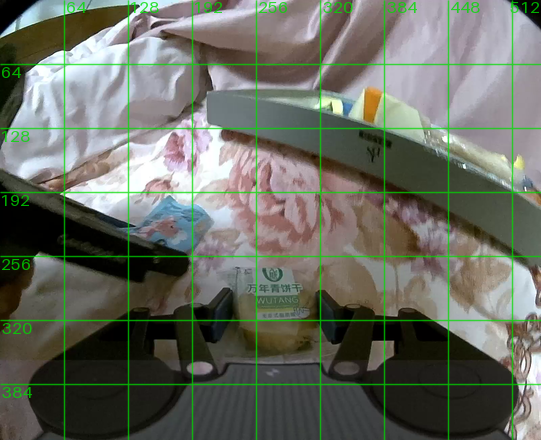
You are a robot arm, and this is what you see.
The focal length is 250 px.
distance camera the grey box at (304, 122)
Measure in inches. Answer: ~7.0 inches
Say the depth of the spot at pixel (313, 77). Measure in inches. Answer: ~15.6 inches
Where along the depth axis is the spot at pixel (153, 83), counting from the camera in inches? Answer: ~12.2 inches
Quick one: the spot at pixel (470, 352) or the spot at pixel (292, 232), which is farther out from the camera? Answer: the spot at pixel (292, 232)
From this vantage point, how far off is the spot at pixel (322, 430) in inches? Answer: ~1.4 inches
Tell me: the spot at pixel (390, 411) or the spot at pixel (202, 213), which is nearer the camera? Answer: the spot at pixel (390, 411)
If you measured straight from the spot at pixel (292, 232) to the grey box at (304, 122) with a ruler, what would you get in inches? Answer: ~3.6 inches
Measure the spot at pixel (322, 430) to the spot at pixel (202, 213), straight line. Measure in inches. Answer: ~8.5 inches
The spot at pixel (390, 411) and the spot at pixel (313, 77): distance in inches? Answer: ~19.2 inches
